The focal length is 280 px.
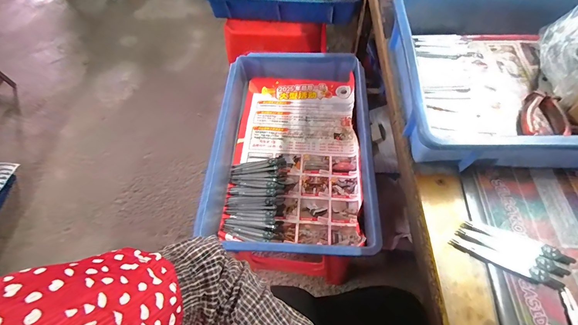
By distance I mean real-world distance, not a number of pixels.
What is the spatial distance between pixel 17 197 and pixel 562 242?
62.60 inches

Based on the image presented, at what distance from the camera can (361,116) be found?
540 millimetres

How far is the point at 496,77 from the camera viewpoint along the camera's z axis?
436mm

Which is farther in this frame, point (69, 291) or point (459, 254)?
point (459, 254)

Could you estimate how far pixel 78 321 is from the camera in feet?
0.541

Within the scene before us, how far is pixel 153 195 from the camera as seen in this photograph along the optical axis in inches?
42.31

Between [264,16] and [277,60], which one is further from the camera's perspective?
[264,16]

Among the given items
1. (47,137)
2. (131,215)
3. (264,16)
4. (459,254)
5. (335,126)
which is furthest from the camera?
(47,137)

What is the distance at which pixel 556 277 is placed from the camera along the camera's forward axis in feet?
1.003

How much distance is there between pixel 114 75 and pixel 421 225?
1.541 meters

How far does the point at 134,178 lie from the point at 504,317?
1185 mm

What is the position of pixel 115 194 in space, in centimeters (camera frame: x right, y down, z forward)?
(-68.0, 12.5, 109.2)

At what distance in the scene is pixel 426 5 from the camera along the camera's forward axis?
18.23 inches

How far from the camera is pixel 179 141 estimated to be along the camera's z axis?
3.849ft

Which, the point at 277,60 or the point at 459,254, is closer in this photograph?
the point at 459,254

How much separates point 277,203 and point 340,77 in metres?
0.344

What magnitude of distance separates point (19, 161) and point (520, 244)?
167.4cm

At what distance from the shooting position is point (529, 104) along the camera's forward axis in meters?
0.402

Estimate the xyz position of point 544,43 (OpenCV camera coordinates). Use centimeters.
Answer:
(38.6, -18.0, 42.2)

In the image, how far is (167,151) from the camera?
3.785 ft

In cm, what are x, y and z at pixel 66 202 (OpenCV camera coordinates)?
(-86.9, 15.5, 108.9)

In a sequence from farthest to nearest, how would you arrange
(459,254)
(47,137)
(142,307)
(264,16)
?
1. (47,137)
2. (264,16)
3. (459,254)
4. (142,307)

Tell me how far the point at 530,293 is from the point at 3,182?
154.2 centimetres
